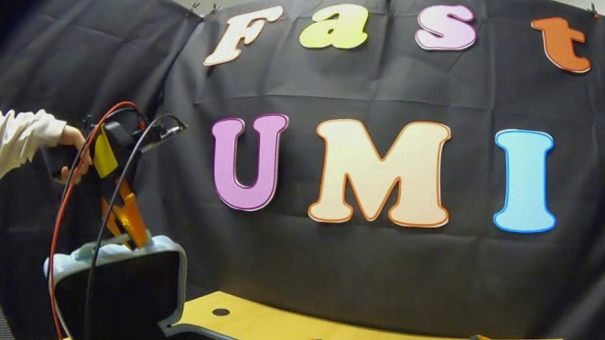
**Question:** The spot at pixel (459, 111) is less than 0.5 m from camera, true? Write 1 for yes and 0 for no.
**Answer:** 0

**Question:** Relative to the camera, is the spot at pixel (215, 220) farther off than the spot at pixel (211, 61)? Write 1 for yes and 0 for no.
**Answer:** 0

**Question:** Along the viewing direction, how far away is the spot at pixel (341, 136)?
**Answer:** Looks like 0.837 m.

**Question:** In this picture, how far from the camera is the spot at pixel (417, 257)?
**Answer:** About 0.656 m.

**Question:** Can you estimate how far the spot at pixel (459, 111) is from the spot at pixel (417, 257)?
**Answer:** Roughly 0.488 m in a straight line.

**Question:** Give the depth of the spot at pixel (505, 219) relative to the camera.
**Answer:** 0.579 m.

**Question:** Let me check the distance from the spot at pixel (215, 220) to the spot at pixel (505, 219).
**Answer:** Roughly 0.871 m in a straight line.

